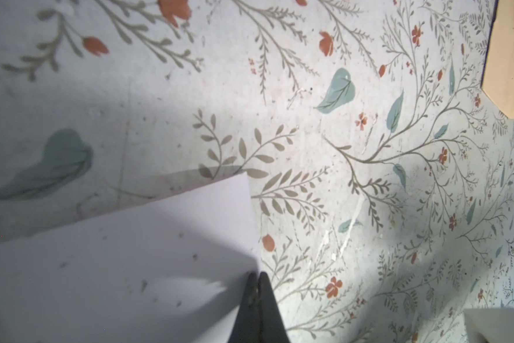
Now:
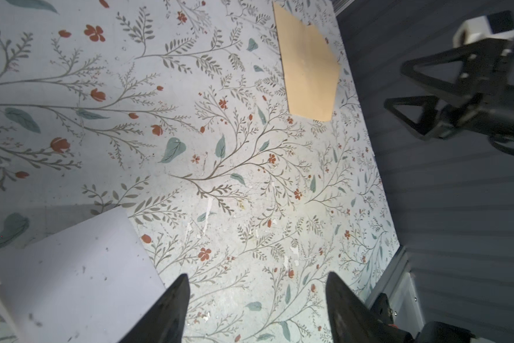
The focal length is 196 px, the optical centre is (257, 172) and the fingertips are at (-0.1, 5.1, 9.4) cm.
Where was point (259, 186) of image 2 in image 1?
[419, 195]
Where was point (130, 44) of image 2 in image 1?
out of view
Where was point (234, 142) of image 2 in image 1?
[411, 110]
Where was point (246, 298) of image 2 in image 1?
out of view
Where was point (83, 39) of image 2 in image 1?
out of view
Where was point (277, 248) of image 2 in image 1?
[411, 298]
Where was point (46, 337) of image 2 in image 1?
out of view
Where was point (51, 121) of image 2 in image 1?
out of view
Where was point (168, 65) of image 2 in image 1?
out of view
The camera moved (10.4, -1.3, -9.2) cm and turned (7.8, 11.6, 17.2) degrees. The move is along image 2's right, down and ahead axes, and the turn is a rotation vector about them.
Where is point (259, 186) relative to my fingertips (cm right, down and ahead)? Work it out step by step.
Same point in image 1: (419, 195)
Lens distortion: small
With the camera's turn undone = (419, 195) rotated by (-7.8, -11.6, -17.2) degrees = (366, 179)
Disparity in x = 366 - 259 = 107 px
Pixels from centre = 366 - 257 = 109 px
Depth = (focal length × move right - pixels from centre × move ahead) / disparity = (196 × 10.4 - 109 × (-9.2)) / 107 = (2038.4 - (-1002.8)) / 107 = 3041.2 / 107 = 28.4 cm
Right of the camera ≈ 0.4 cm
Down from the camera ≈ 1.9 cm
Offset = (right, down, depth) - fingertips = (0.4, 1.9, 28.4) - (-0.1, 5.1, 9.4) = (0.5, -3.2, 19.0) cm
Between the fingers? no
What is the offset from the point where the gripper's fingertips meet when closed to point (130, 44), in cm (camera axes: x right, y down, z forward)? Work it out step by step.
Same point in image 1: out of view, so can't triangulate
Depth ≈ 21.0 cm
Right of the camera ≈ -13.7 cm
Down from the camera ≈ -12.8 cm
Offset = (right, down, depth) - fingertips = (-13.7, -12.8, 21.0) - (-0.1, 5.1, 9.4) = (-13.6, -17.9, 11.6) cm
Between the fingers? no
